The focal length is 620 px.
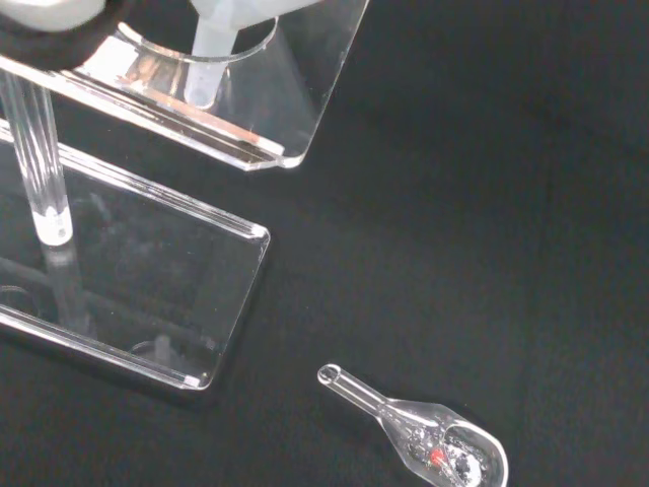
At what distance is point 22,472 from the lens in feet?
0.881

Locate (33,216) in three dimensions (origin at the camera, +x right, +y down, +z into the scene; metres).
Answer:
(-0.139, -0.013, 0.296)

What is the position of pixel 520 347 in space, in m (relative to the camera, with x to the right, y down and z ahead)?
(0.113, 0.061, 0.366)

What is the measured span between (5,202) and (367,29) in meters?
0.270

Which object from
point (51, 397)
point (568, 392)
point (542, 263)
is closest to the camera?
point (51, 397)

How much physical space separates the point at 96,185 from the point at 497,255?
0.791 feet

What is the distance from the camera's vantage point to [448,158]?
16.41 inches

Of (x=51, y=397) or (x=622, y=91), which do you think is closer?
(x=51, y=397)

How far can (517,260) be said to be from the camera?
394 millimetres

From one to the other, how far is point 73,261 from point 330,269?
0.445 ft

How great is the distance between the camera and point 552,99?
47.2cm

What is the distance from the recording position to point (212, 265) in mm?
335

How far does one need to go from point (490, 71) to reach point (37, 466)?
0.388m

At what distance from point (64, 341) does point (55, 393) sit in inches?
0.97

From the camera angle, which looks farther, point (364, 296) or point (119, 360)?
point (364, 296)

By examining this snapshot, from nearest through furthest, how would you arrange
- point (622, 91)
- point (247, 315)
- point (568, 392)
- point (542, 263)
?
point (247, 315) → point (568, 392) → point (542, 263) → point (622, 91)

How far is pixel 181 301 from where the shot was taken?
1.053 ft

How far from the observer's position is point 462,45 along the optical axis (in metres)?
0.472

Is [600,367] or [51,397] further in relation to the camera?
[600,367]

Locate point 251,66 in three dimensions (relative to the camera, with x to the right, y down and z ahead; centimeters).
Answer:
(-2.0, -4.7, 16.4)

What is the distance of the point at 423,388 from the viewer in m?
0.336

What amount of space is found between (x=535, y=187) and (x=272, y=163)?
313 millimetres

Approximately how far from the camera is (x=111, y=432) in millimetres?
285
